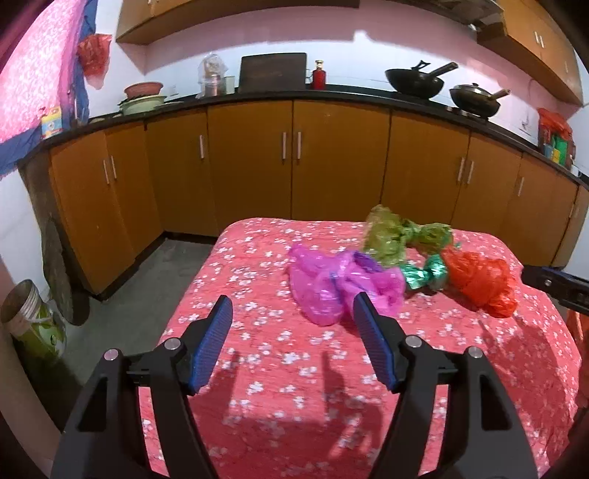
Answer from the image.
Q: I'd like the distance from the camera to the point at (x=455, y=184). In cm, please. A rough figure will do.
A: 79 cm
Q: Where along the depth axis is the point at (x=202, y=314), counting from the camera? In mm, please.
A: 207 mm
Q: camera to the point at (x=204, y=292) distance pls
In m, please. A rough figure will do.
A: 0.24 m
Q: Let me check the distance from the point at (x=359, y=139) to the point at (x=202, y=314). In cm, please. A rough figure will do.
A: 82 cm
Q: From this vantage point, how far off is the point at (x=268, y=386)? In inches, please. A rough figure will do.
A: 6 in
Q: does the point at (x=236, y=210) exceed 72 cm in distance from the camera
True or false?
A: true
